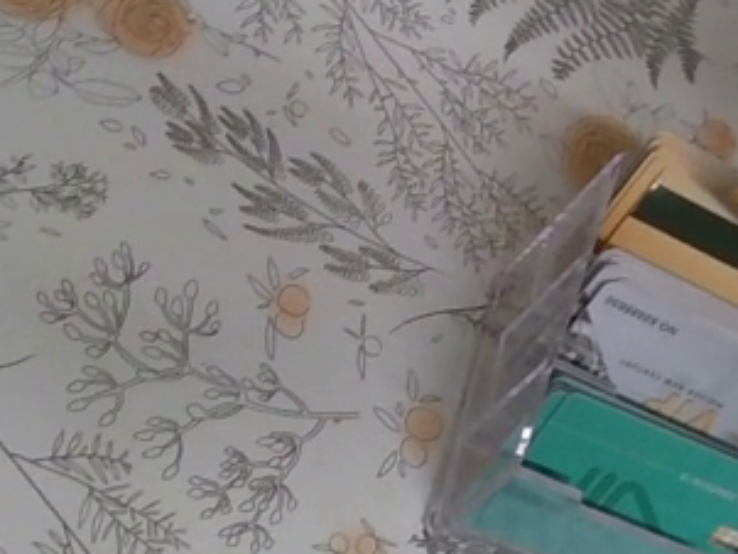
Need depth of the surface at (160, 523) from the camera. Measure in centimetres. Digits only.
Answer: 27.0
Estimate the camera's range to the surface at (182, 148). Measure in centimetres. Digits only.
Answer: 30.7
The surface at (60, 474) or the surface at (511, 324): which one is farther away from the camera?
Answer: surface at (511, 324)
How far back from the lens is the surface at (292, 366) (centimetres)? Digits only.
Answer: 29.9
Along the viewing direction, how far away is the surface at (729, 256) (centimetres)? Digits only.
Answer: 29.1
